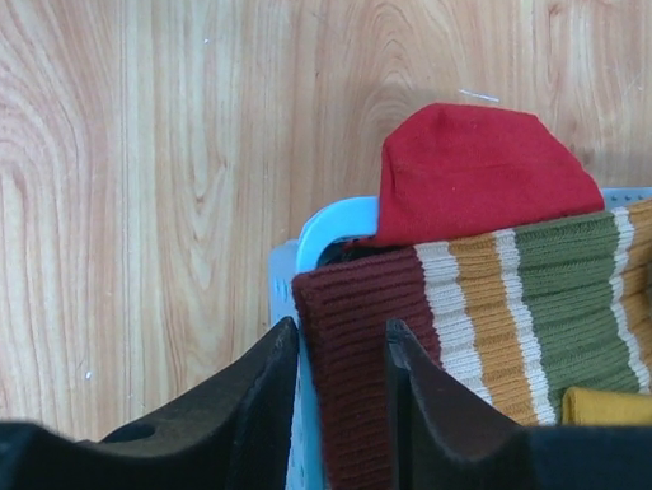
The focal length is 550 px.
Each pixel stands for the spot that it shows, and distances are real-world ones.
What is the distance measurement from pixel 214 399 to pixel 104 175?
14.6 centimetres

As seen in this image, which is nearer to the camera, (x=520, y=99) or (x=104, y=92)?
(x=104, y=92)

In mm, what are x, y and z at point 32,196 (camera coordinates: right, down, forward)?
(-106, -17, 205)

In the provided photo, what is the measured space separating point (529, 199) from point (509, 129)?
0.072ft

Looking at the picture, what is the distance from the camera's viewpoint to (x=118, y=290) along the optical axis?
0.702 feet

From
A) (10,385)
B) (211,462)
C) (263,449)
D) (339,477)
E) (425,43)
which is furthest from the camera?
(425,43)

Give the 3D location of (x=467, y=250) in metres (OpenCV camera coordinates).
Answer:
(0.040, 0.001, 0.150)

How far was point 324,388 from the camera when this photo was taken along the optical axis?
14.2cm

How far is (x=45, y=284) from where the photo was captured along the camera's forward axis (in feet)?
0.68

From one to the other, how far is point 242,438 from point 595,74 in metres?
0.28

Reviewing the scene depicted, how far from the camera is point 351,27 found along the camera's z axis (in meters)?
0.24

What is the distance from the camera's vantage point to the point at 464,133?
6.14 inches

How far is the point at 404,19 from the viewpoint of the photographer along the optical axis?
0.25 m

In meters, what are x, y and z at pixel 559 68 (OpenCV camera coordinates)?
(0.121, -0.091, 0.277)

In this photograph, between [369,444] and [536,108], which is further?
[536,108]

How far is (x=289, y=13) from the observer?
23.3 cm

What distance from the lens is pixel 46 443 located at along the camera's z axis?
0.122 feet

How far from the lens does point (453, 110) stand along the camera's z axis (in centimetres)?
15.5

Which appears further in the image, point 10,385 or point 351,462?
point 10,385

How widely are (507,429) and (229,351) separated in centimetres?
16.7

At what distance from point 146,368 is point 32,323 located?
43mm

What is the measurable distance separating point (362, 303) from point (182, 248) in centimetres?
10.3

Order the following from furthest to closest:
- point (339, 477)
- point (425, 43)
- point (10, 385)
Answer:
1. point (425, 43)
2. point (10, 385)
3. point (339, 477)
